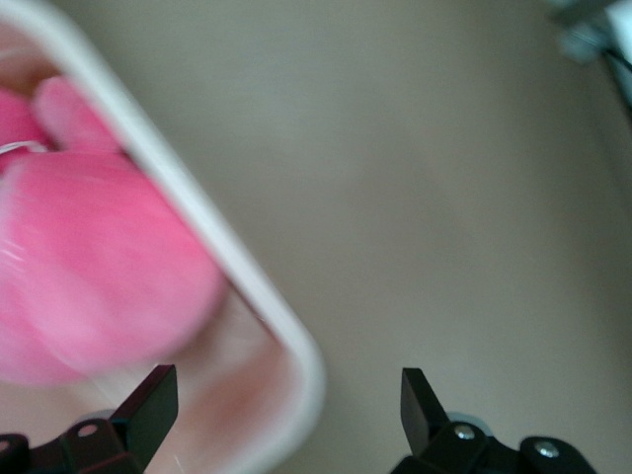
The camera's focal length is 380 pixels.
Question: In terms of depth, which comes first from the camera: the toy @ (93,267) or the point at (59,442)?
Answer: point at (59,442)

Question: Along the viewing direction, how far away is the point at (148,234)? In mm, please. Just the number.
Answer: 258

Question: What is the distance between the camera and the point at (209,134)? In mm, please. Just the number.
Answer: 359

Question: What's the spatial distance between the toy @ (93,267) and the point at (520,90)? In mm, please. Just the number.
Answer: 431

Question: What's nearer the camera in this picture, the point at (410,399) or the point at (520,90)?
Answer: point at (410,399)

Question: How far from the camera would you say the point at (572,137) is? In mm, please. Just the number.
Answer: 416

